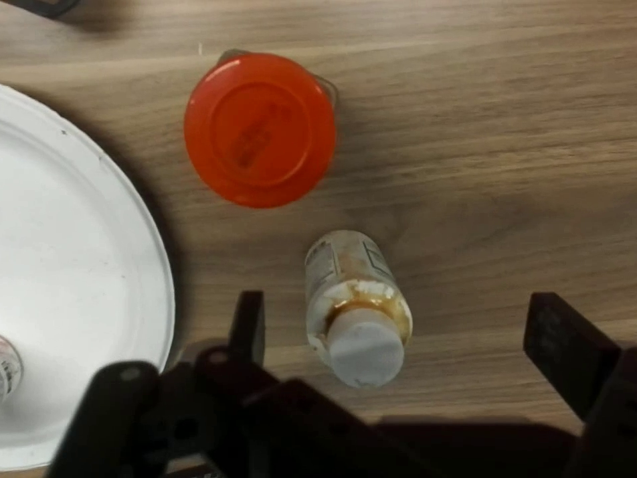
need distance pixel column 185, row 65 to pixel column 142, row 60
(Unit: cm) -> 2.0 centimetres
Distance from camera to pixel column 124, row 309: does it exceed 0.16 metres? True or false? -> true
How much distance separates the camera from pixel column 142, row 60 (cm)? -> 23.2 centimetres
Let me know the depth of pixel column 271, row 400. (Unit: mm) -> 92 millimetres
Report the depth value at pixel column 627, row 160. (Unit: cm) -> 25.1 centimetres
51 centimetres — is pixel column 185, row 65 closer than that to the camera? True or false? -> true
